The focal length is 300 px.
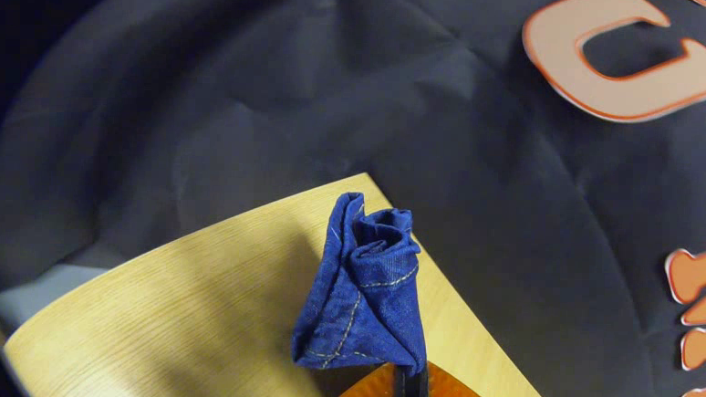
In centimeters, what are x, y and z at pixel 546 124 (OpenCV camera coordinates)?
(27.1, -13.7, 34.8)

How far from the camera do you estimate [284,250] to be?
1.066ft

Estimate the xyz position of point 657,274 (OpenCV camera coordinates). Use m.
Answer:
(0.472, 0.112, 0.254)

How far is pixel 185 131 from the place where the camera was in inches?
18.78

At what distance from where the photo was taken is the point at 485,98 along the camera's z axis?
1.263ft

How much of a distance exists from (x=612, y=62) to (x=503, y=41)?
16.3cm

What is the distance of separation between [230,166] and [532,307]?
0.647 meters

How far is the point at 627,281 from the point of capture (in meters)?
0.293

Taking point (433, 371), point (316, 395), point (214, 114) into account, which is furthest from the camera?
point (214, 114)

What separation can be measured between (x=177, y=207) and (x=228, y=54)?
39.6cm

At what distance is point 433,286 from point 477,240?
12.1 centimetres

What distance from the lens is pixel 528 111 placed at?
358 mm

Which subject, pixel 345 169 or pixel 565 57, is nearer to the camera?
pixel 565 57

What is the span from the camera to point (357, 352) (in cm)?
12.0

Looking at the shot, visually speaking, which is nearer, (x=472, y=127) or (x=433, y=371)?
(x=433, y=371)

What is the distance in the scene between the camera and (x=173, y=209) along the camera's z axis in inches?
23.42

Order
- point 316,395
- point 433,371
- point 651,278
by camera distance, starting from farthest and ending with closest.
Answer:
point 651,278, point 316,395, point 433,371

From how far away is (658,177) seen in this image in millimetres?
244

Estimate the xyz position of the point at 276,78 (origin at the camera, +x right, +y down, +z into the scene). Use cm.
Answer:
(-13.5, -22.9, 44.1)

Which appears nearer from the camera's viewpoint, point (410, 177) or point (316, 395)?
point (316, 395)

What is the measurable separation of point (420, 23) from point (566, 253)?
0.460 metres

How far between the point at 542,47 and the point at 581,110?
119mm

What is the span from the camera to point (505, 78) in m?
0.353
